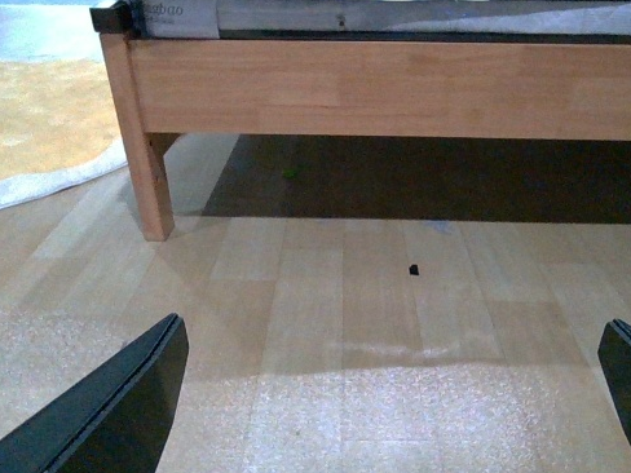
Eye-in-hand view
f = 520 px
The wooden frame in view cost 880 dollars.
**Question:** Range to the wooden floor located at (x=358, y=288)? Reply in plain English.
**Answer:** Close to 929 millimetres.

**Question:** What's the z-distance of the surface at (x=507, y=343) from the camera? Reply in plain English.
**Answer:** The surface at (x=507, y=343) sits about 809 millimetres away.

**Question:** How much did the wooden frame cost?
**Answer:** 880 dollars

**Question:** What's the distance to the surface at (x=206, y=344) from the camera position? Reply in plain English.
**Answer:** Its depth is about 824 millimetres.

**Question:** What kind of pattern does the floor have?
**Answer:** Wood-grain planks

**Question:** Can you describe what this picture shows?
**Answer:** A gripper's dark fingers frame a light wood-look floor with a tiny black object on it, in front of a low wooden frame with dark shadow beneath.

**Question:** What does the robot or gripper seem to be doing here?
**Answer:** Approaching a small item on the floor

